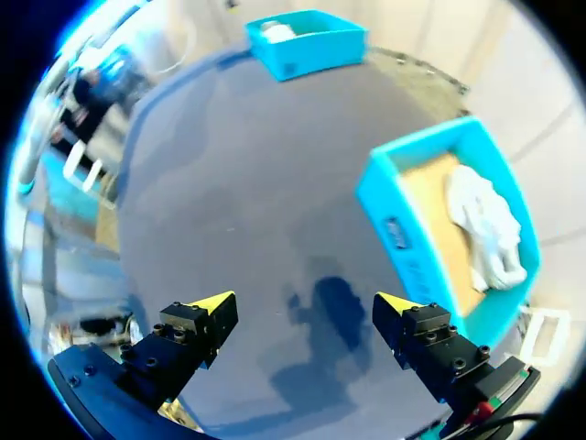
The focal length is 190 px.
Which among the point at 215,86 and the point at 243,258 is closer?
the point at 243,258

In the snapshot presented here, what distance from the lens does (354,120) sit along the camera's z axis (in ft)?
1.303

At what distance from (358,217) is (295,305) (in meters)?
0.197

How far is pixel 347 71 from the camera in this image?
0.447 m

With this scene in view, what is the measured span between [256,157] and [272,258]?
21.8 centimetres

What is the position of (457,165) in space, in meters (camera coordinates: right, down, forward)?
(0.373, -0.148, 0.351)

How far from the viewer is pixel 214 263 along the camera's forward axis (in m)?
0.346

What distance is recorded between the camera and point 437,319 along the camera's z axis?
2.54 inches

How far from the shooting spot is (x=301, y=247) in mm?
343

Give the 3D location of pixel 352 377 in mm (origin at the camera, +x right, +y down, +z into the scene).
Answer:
(89, 295, 282)

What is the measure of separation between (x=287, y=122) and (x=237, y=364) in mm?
543

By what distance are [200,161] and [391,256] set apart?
466 mm

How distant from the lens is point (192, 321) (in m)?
0.064

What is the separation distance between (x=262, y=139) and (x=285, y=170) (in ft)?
0.337

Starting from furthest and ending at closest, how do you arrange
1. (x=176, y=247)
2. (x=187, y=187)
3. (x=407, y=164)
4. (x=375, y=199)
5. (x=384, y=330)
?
(x=187, y=187) → (x=176, y=247) → (x=407, y=164) → (x=375, y=199) → (x=384, y=330)

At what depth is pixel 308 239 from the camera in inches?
13.59

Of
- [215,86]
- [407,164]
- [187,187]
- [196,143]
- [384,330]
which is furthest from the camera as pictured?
[215,86]

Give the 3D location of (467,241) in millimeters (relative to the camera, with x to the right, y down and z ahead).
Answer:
(356, 35, 314)

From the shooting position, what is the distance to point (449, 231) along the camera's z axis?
32.3 cm

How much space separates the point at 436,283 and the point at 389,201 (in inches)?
5.11

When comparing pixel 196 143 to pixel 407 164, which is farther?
pixel 196 143

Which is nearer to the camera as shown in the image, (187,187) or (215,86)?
(187,187)

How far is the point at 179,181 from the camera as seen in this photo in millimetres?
395
